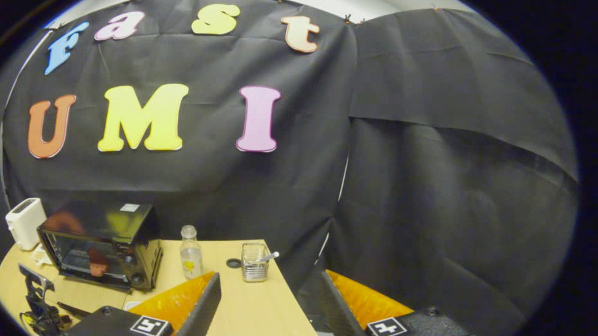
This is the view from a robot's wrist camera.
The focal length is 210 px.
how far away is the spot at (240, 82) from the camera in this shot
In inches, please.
Maybe 28 in.
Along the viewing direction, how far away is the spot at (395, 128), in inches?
Depth: 27 in.
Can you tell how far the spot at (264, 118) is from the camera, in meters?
It's roughly 0.77 m from the lens.
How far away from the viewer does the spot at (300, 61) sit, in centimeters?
Roughly 80 cm from the viewpoint.
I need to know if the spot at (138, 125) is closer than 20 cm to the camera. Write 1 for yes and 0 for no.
0
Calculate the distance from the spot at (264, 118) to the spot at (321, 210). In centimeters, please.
They're about 53 cm apart.
